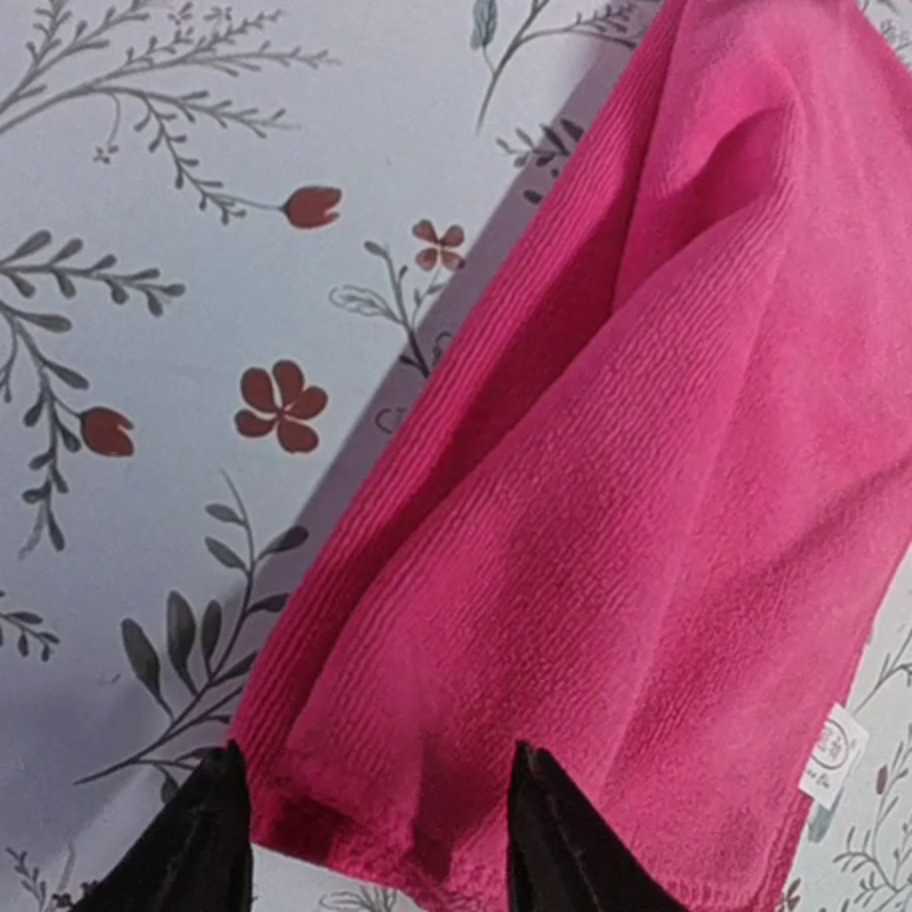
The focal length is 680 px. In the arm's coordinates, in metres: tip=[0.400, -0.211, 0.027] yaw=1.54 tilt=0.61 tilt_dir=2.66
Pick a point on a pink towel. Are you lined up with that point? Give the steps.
Pink towel: pixel (617, 555)
Where the gripper would land if it went straight down: (373, 770)
Error right in the image ≈ 0.039 m
Error up in the image ≈ 0.033 m
Image right, in the arm's axes = (cos(yaw), sin(yaw)) = (cos(1.54), sin(1.54)) = (0.031, 1.000)
Image up, in the arm's axes = (-sin(yaw), cos(yaw)) = (-1.000, 0.031)
Move = error right × image right + error up × image up = 0.039 × (0.031, 1.000) + 0.033 × (-1.000, 0.031) = (-0.032, 0.040) m
Goal = tip + move = (0.400, -0.211) + (-0.032, 0.040) = (0.368, -0.171) m
Distance to move = √((-0.032)² + 0.040²) = 0.051 m
Lined up (within 0.02 m)? 0.051 ≥ 0.02, so no
